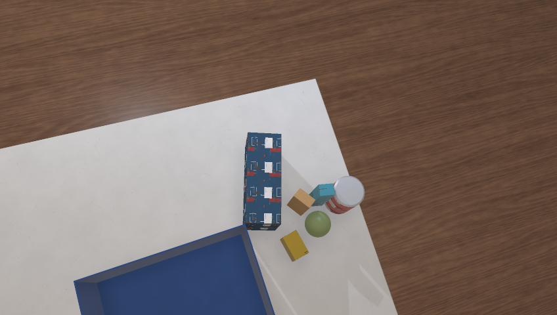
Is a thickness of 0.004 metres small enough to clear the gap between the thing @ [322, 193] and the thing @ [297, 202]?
Yes
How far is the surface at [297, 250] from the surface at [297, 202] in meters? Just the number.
0.113
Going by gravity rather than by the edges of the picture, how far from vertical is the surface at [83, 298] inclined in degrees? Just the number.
0
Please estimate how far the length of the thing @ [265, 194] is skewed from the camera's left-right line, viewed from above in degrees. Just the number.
90
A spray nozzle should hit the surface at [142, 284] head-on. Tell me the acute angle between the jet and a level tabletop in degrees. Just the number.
90
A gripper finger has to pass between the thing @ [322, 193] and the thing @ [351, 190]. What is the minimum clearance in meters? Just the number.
0.005
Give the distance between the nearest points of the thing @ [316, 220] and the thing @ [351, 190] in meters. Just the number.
0.021
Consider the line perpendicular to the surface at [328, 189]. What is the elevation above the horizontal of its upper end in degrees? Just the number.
90
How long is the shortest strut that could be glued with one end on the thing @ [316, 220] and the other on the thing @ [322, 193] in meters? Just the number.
0.017
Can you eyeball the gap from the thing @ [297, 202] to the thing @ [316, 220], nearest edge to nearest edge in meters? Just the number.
0.011
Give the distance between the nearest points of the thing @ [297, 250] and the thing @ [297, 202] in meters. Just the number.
0.044
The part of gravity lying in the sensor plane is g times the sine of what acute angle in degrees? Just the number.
18
